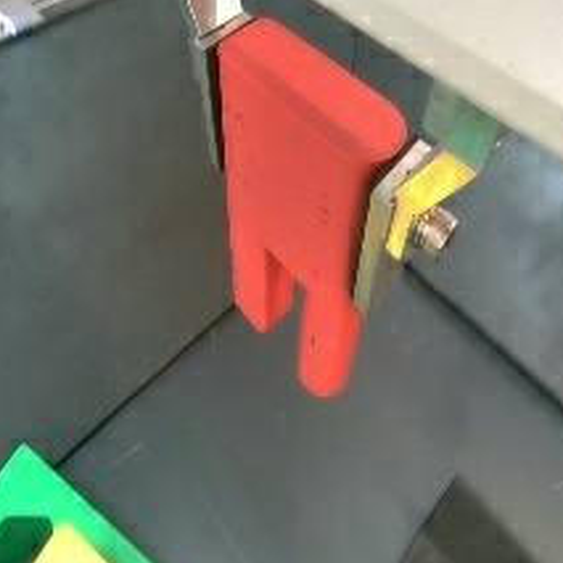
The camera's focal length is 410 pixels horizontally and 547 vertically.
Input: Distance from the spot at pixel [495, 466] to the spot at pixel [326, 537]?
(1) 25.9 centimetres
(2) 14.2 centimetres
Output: 2
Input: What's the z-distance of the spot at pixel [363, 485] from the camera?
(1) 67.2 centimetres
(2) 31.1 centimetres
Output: 2
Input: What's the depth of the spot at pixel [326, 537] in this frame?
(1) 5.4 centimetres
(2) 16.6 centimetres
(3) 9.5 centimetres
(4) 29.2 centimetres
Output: 4
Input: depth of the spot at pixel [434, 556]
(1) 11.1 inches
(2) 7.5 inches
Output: 1
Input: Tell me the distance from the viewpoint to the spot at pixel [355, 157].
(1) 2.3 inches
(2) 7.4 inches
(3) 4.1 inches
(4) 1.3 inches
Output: 3
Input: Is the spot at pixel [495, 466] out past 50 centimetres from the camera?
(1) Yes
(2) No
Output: 2
